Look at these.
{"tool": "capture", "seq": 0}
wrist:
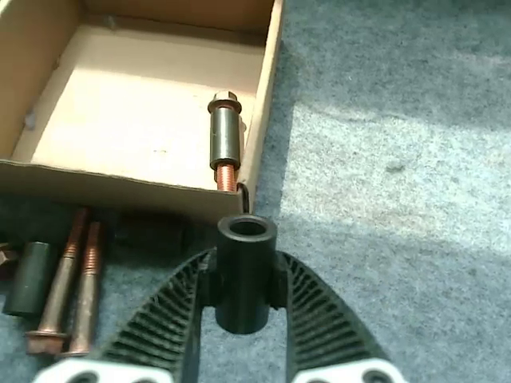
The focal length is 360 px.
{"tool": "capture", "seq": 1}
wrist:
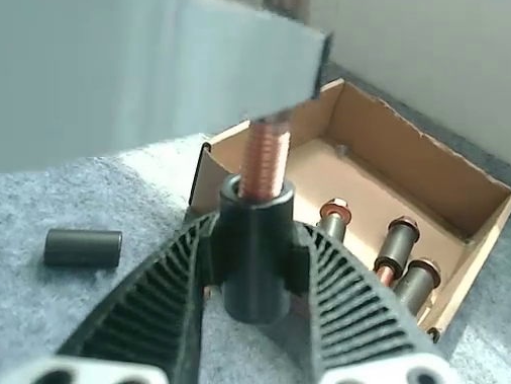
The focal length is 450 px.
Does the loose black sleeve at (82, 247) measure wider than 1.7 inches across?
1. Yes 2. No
2. No
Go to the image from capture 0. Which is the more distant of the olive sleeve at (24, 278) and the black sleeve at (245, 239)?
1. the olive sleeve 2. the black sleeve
1. the olive sleeve
